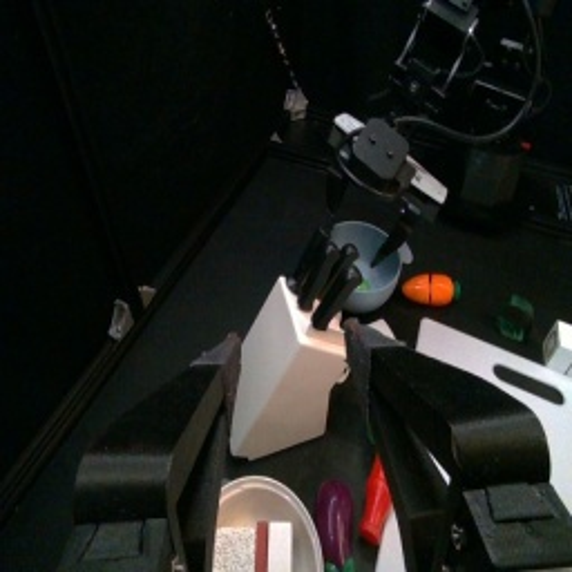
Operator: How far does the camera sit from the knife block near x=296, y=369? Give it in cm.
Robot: 31.8
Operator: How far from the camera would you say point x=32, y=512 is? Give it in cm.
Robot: 35.0
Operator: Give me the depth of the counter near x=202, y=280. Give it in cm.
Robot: 54.3
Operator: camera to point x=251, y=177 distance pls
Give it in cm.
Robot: 70.9
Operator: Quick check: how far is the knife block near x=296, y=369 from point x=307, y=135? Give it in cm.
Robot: 60.7
